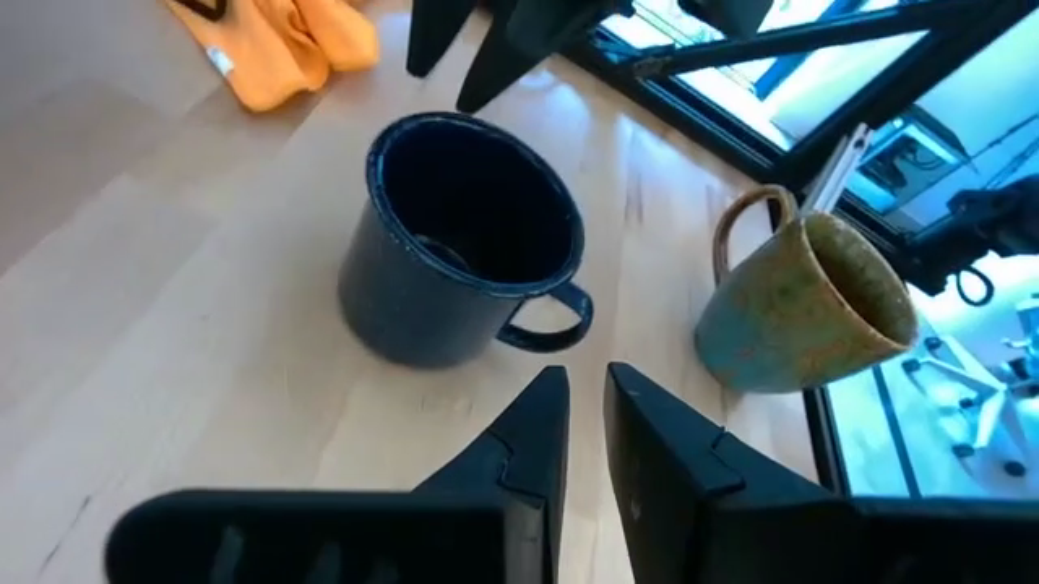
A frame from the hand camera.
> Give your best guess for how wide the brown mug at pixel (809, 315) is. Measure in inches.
5
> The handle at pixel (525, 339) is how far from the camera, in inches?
11
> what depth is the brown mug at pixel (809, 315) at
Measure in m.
0.30
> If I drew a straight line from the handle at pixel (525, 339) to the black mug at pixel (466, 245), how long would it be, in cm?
6
